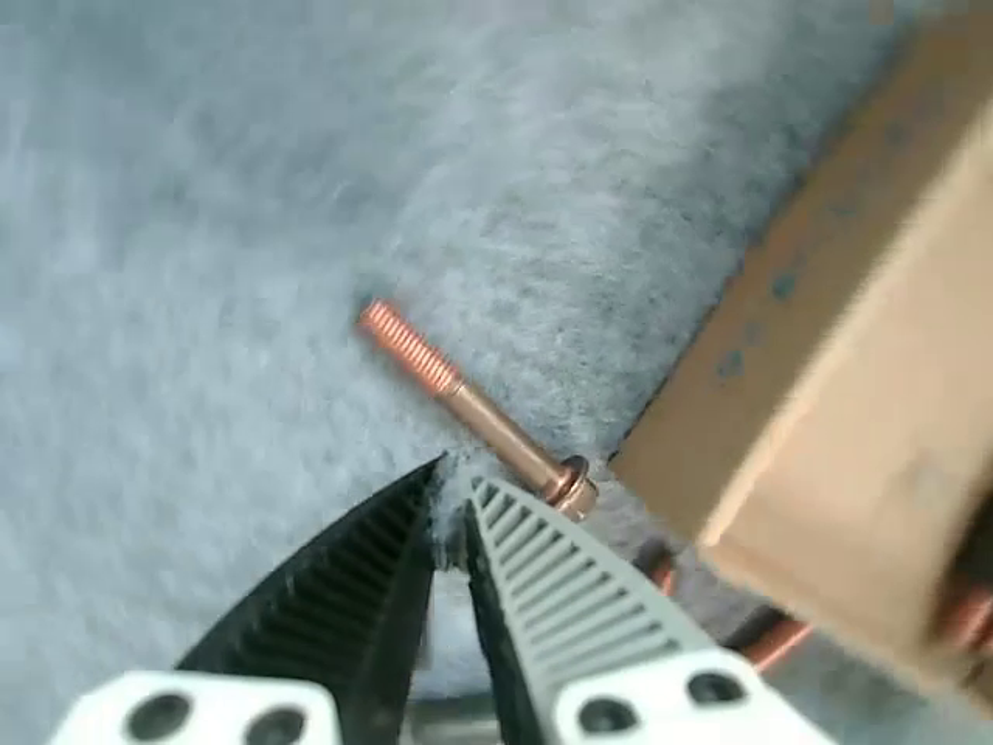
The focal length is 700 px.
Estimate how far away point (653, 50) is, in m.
0.175
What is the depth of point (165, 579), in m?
0.176
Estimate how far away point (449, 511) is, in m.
0.120
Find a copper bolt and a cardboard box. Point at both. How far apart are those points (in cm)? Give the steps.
Copper bolt: pixel (466, 405), depth ≈ 17.2 cm
Cardboard box: pixel (838, 359), depth ≈ 13.7 cm
Difference across the image ≈ 7.5 cm
Depth difference = 17.2 − 13.7 = 3.5 cm
Total distance = √(difference across the image² + depth difference²) = √(7.5² + 3.5²) = 8.3 cm
